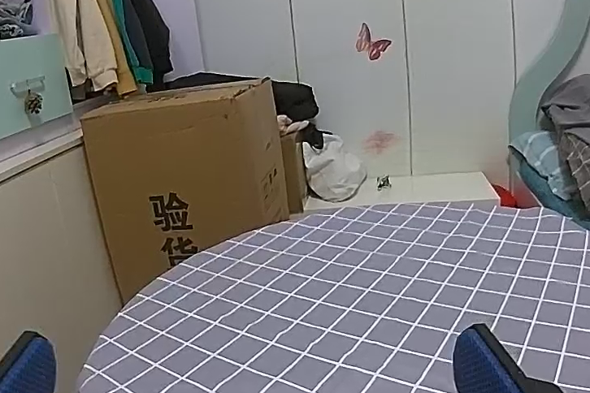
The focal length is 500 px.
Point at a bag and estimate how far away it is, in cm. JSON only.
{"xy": [335, 172], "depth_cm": 164.0}
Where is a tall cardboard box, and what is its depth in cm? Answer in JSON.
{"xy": [186, 169], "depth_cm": 121.4}
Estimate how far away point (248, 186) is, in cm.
120.1
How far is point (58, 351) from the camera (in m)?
1.131
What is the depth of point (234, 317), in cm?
46.9
